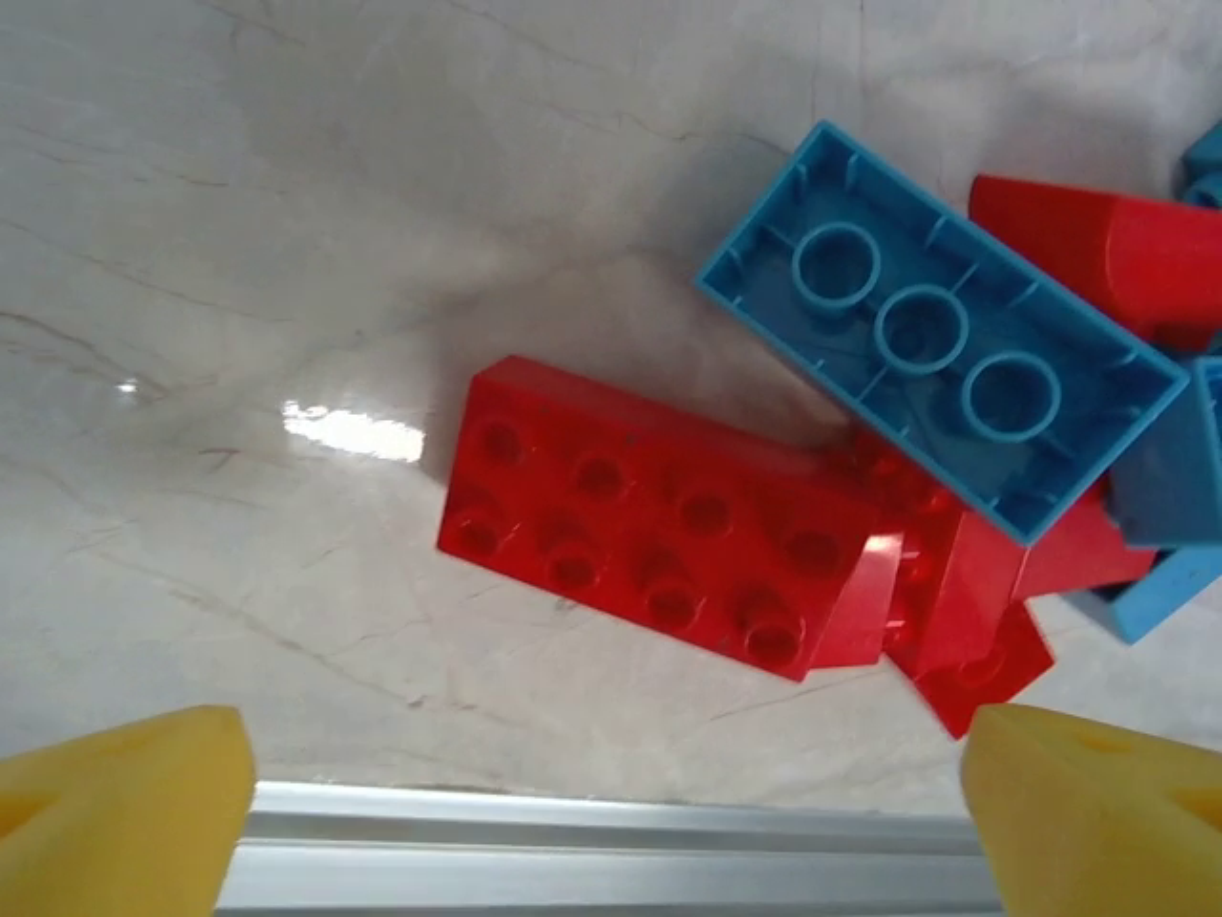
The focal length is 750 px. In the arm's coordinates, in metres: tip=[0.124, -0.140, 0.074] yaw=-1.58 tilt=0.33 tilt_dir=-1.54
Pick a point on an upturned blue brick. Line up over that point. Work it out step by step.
Upturned blue brick: pixel (936, 354)
Going straight down, the gripper lands at: (542, 606)
Error right in the image ≈ 0.060 m
Error up in the image ≈ 0.038 m
Image right, in the arm's axes = (cos(yaw), sin(yaw)) = (cos(-1.58), sin(-1.58)) = (-0.009, -1.000)
Image up, in the arm's axes = (-sin(yaw), cos(yaw)) = (1.000, -0.009)
Move = error right × image right + error up × image up = 0.060 × (-0.009, -1.000) + 0.038 × (1.000, -0.009) = (0.037, -0.060) m
Goal = tip + move = (0.124, -0.140) + (0.037, -0.060) = (0.161, -0.200) m
Distance to move = √(0.037² + (-0.060)²) = 0.070 m
Lined up before the move (within 0.02 m)? 0.070 ≥ 0.02, so no
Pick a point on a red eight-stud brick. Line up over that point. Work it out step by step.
Red eight-stud brick: pixel (659, 520)
Going straight down, the gripper lands at: (542, 606)
Error right in the image ≈ 0.017 m
Error up in the image ≈ 0.015 m
Image right, in the arm's axes = (cos(yaw), sin(yaw)) = (cos(-1.58), sin(-1.58)) = (-0.009, -1.000)
Image up, in the arm's axes = (-sin(yaw), cos(yaw)) = (1.000, -0.009)
Move = error right × image right + error up × image up = 0.017 × (-0.009, -1.000) + 0.015 × (1.000, -0.009) = (0.015, -0.017) m
Goal = tip + move = (0.124, -0.140) + (0.015, -0.017) = (0.139, -0.157) m
Distance to move = √(0.015² + (-0.017)²) = 0.023 m
Lined up before the move (within 0.02 m)? 0.023 ≥ 0.02, so no
